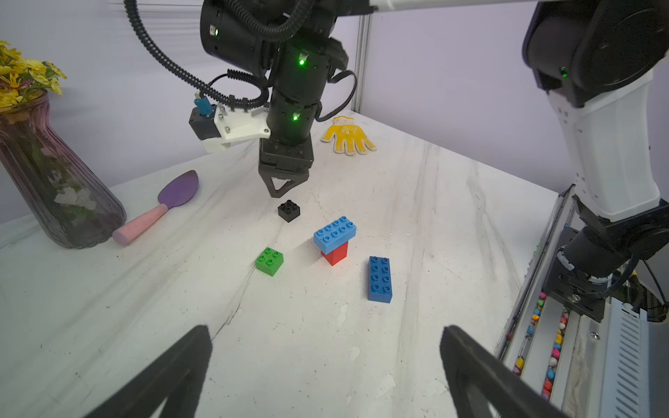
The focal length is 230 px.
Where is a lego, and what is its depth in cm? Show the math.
Pixel: (379, 264)
Edge pixels: (380, 301), (381, 257)
Span in the image = √((381 − 380)² + (301 − 257)²) = 44 px
Actual span ≈ 6.7 cm
Distance from the camera = focal length × actual span ÷ span in the image = 230 × 6.7 ÷ 44 = 35.0 cm
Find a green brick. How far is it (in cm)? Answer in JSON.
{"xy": [270, 260], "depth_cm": 37.4}
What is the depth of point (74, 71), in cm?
41.8
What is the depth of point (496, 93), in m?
0.645
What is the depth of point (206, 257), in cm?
39.4
